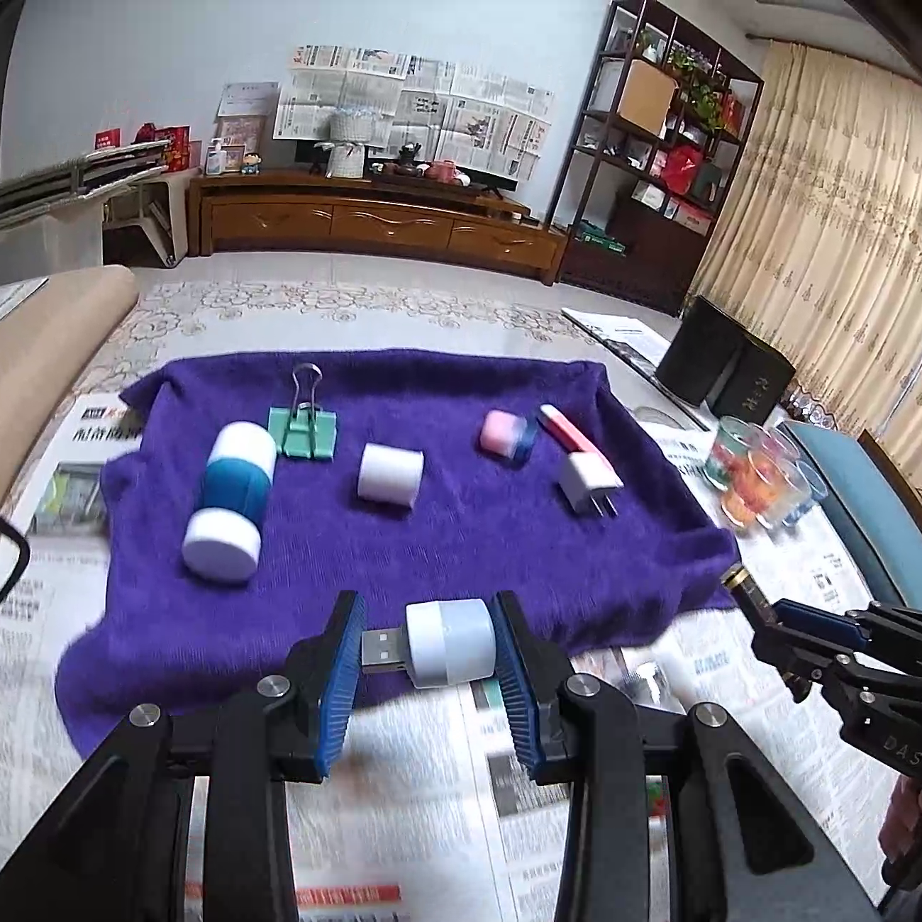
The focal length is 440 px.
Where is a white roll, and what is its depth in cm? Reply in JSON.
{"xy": [388, 471], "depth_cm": 21.9}
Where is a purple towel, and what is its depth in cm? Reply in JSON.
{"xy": [175, 642], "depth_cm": 13.1}
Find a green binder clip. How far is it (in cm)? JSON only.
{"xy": [305, 430], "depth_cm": 24.3}
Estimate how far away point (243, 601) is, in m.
0.177
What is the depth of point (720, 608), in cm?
23.4
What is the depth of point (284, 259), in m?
1.612
